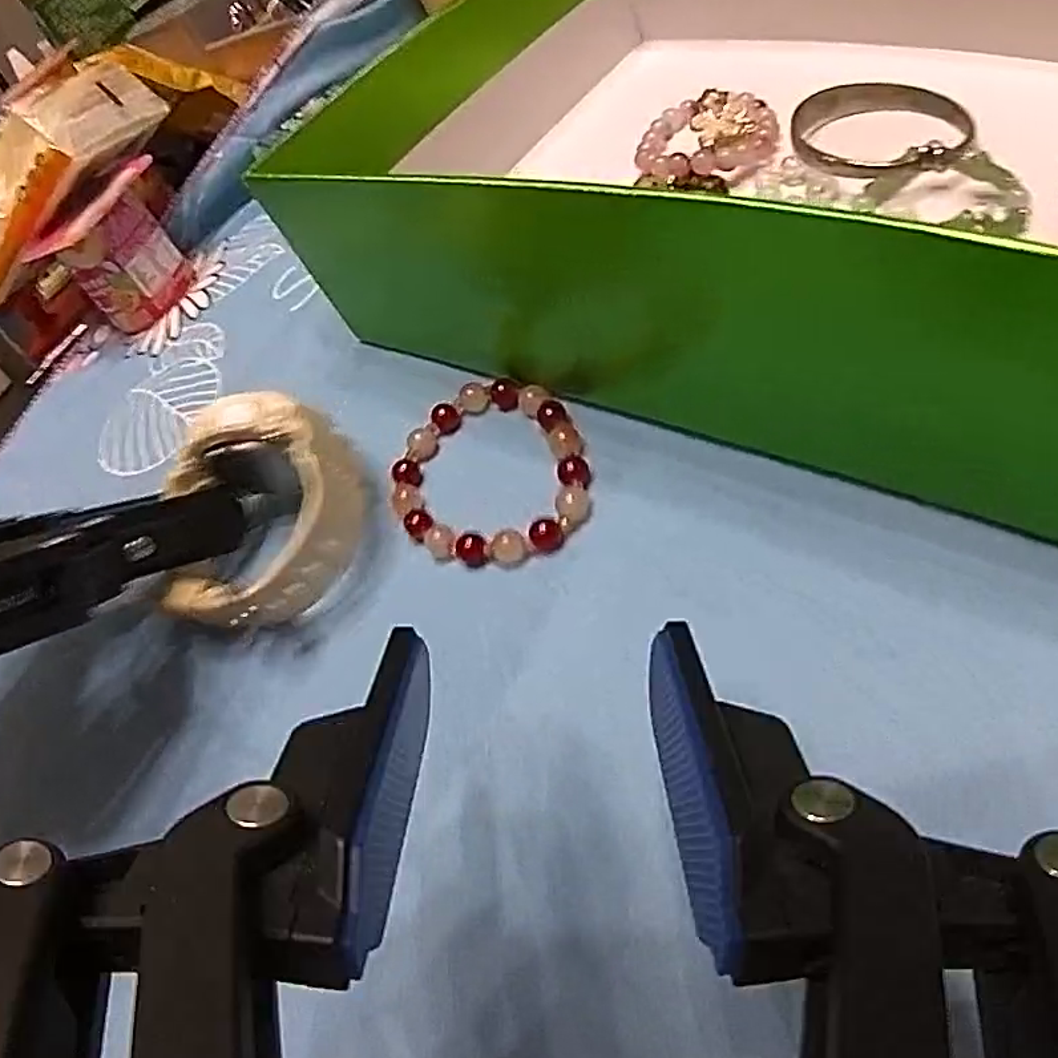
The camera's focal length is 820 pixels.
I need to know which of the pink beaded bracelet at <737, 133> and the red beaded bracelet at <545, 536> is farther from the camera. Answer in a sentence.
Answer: In terms of distance to the camera, between the pink beaded bracelet at <737, 133> and the red beaded bracelet at <545, 536> the larger belongs to the pink beaded bracelet.
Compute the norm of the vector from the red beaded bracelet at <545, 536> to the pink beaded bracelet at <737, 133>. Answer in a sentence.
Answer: As the crow flies, the red beaded bracelet at <545, 536> to the pink beaded bracelet at <737, 133> is 0.155 m.
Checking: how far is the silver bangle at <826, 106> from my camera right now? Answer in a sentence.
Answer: The camera is separated from the silver bangle at <826, 106> by 0.251 m.
